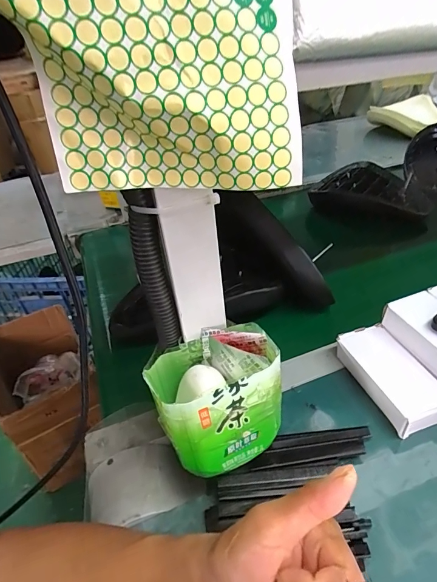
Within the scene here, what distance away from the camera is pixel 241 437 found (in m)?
0.296

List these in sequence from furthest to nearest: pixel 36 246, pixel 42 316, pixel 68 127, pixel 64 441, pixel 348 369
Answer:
pixel 42 316 > pixel 64 441 > pixel 36 246 > pixel 348 369 > pixel 68 127

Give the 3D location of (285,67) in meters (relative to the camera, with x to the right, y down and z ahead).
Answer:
(0.037, -0.122, 0.195)

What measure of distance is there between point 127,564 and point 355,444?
0.226 metres

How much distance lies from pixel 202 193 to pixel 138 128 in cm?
5.7

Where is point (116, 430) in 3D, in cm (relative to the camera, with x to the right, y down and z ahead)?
(-11.2, 15.3, 39.9)

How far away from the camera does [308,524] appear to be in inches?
7.37

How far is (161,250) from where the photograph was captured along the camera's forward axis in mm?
274

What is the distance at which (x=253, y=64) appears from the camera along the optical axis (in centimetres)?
19.1

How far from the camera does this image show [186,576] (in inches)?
8.60

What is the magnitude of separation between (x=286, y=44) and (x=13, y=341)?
53.66 inches

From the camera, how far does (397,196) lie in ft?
2.529

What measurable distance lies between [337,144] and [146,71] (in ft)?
5.101

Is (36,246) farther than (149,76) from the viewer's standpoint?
Yes

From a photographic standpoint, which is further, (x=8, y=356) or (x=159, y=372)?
(x=8, y=356)

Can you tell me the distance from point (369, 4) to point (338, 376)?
1.231ft

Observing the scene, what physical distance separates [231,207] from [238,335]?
231mm

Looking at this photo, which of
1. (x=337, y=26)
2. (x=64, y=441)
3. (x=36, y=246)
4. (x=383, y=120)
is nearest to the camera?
(x=337, y=26)

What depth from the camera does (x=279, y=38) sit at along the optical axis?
192 millimetres

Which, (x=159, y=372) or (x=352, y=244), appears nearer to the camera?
(x=159, y=372)

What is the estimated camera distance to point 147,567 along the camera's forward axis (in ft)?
0.770

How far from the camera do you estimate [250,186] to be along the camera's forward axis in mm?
218

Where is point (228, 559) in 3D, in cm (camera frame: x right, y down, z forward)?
(0.6, 14.8, 19.8)
